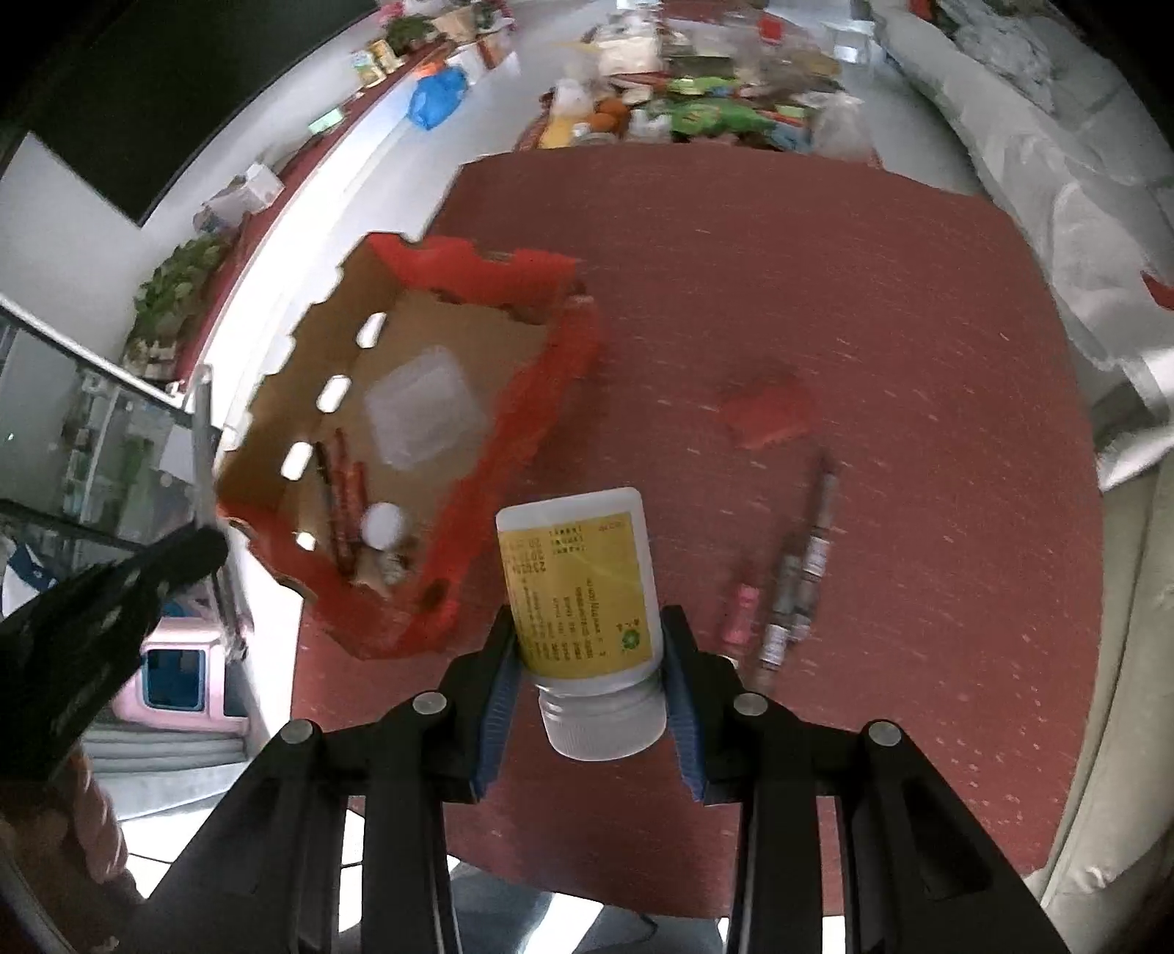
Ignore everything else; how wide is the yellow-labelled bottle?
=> Around 3.2 cm
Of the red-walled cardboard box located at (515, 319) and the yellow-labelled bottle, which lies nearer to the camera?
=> The yellow-labelled bottle
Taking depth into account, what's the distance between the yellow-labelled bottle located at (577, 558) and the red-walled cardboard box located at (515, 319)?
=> Around 33.9 cm
